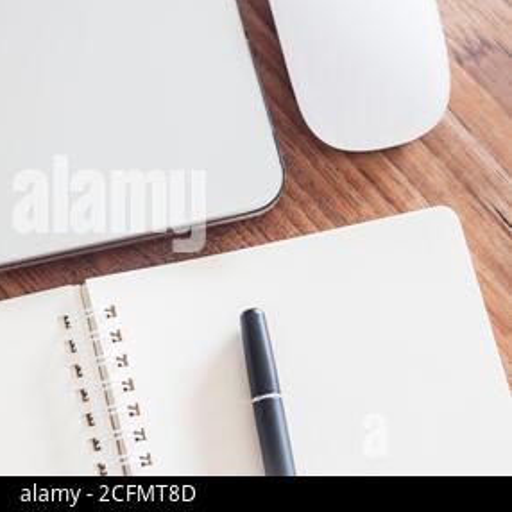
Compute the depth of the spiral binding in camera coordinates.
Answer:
51.4 cm
